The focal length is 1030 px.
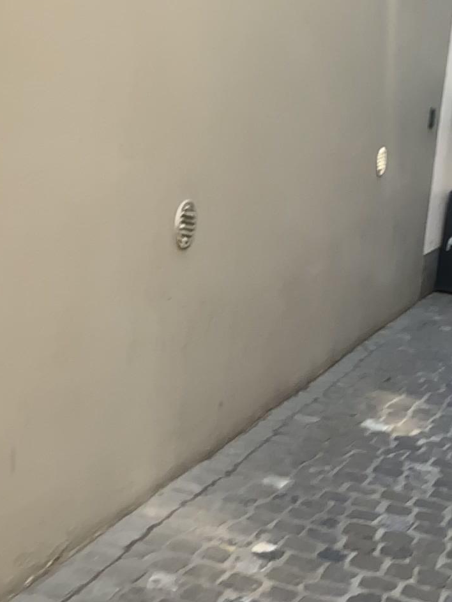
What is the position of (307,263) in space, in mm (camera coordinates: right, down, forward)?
(362, -168, 4534)

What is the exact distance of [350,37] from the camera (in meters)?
4.79

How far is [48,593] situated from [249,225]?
166 cm

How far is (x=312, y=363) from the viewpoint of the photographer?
476 cm

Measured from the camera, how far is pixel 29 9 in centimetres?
227

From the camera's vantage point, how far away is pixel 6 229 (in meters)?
2.29

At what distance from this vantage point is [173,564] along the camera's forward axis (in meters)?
2.74

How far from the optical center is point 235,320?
376cm

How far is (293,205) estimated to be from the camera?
4.23 m

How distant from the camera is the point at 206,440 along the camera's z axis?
3.64 metres

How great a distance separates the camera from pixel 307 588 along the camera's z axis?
8.76 ft

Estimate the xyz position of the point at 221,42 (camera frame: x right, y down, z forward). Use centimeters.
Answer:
(-1, -83, 328)

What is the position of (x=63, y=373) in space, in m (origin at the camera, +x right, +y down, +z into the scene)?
(-0.41, 0.18, 2.62)
